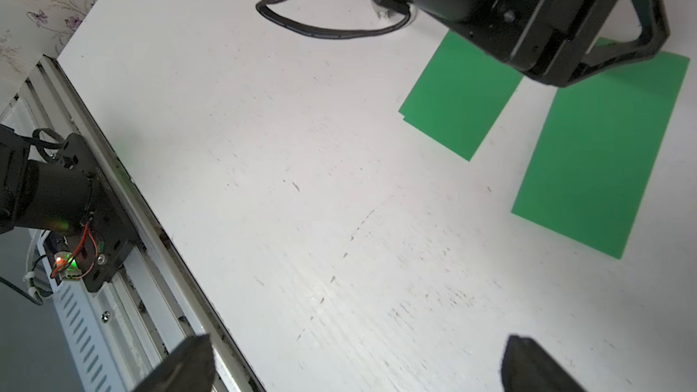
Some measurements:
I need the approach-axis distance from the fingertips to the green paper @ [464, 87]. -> 20.2 cm
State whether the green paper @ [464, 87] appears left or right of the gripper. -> Right
